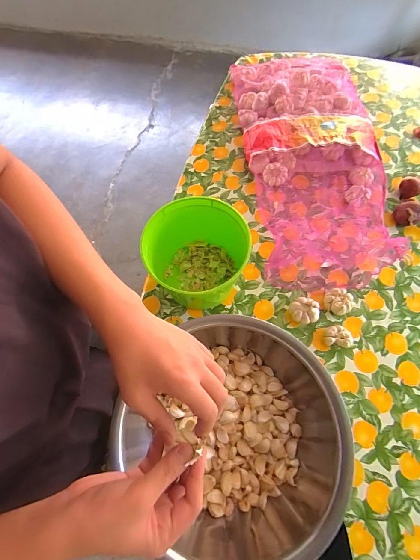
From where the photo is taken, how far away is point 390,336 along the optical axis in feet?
2.09

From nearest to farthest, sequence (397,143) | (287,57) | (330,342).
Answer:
(330,342) < (397,143) < (287,57)

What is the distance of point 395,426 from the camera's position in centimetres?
57.1

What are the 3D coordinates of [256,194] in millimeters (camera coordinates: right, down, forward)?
(125, -232, 788)

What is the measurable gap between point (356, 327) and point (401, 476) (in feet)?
0.91

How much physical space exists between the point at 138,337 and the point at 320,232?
588mm

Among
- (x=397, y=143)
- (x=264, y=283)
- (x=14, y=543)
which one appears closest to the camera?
(x=14, y=543)

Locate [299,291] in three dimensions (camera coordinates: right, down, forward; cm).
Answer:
(20.8, 2.8, 68.4)

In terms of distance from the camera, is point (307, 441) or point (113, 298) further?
point (307, 441)

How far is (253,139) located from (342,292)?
0.47 metres

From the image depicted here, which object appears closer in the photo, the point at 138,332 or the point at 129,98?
the point at 138,332

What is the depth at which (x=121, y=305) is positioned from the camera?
302 millimetres

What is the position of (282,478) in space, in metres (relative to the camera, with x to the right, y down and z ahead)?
(0.127, 0.349, 0.512)

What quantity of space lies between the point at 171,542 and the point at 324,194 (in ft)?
2.48

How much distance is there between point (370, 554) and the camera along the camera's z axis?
0.50m

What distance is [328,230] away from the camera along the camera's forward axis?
28.81 inches

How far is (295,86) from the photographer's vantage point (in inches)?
33.94

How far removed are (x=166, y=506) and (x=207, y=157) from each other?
0.81 meters

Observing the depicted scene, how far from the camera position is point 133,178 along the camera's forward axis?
5.634 ft

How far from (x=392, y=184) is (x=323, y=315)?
0.44 m

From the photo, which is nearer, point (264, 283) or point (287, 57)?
point (264, 283)

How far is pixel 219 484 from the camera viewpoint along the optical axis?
1.662 ft

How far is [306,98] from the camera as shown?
89.1cm
